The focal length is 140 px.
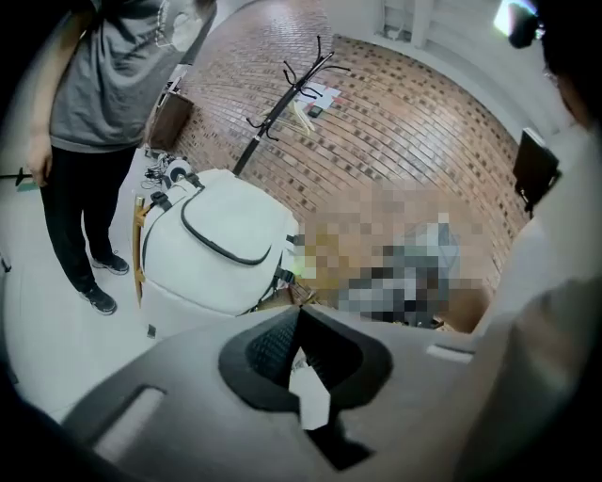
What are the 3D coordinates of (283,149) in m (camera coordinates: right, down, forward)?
(-0.142, -0.721, 1.014)

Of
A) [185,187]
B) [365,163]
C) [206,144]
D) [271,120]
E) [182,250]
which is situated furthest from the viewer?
[206,144]

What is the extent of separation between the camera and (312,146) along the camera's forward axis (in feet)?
3.066

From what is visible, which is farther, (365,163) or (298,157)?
(298,157)

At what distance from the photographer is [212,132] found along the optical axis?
1304mm

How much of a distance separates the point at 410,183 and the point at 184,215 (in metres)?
1.119

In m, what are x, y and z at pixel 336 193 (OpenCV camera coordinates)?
(0.237, -0.315, 0.924)

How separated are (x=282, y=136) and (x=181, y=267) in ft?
3.866

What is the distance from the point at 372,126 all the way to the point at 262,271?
3.700ft

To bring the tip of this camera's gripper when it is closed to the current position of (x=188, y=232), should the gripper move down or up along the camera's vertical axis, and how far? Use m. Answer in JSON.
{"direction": "up", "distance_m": 0.070}

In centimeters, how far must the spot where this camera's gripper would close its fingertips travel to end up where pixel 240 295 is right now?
27.7

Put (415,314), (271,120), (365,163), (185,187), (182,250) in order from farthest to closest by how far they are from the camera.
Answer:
1. (365,163)
2. (271,120)
3. (185,187)
4. (182,250)
5. (415,314)

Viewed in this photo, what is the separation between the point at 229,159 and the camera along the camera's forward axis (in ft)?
4.032

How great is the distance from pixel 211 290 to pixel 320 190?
886mm

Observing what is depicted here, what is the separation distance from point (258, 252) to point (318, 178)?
799 mm

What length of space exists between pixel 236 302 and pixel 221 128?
1852 mm

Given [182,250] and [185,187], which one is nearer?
[182,250]

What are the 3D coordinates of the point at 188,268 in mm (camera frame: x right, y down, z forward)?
(-245, 63, 258)

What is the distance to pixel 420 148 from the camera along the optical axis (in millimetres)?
678

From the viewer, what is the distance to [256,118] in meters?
1.070

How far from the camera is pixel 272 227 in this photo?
41.6cm

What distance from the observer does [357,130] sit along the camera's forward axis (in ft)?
2.652

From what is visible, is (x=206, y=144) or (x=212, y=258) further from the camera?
(x=206, y=144)

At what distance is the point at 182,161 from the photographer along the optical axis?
1219 millimetres

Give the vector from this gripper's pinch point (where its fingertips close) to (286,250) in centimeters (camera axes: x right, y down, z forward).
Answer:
(-5.3, -2.0, 30.9)

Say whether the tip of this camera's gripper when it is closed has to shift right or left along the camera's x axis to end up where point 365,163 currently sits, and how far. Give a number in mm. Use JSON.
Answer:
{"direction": "right", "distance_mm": 416}

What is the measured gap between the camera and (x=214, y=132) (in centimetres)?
128.4
